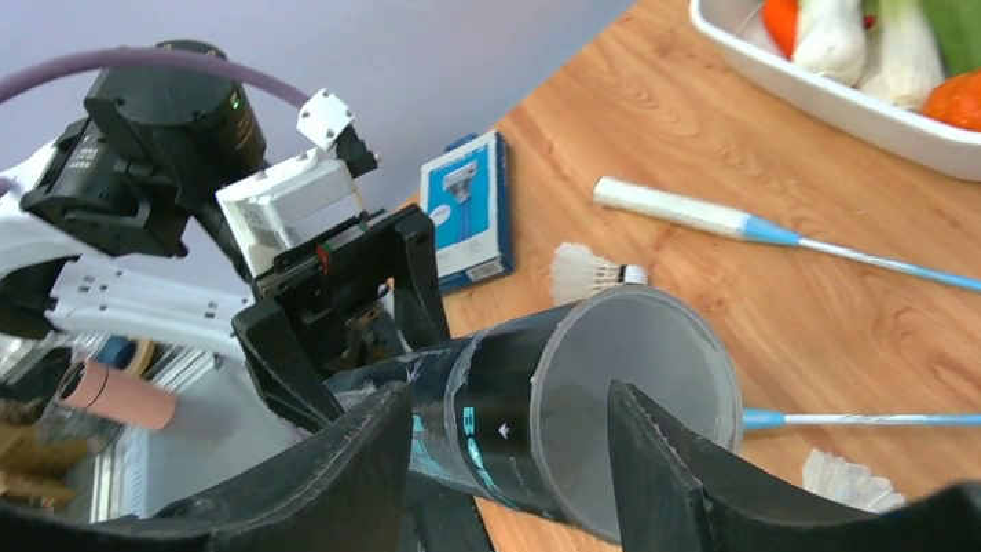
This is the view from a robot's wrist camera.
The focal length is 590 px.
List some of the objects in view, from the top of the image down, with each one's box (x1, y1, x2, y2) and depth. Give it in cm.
- white vegetable: [791, 0, 867, 85]; 45.5 cm
- white vegetable: [859, 0, 945, 110]; 45.3 cm
- blue box: [420, 131, 515, 293]; 70.1 cm
- white shuttlecock: [550, 242, 648, 306]; 53.5 cm
- pink cup: [58, 361, 177, 431]; 80.5 cm

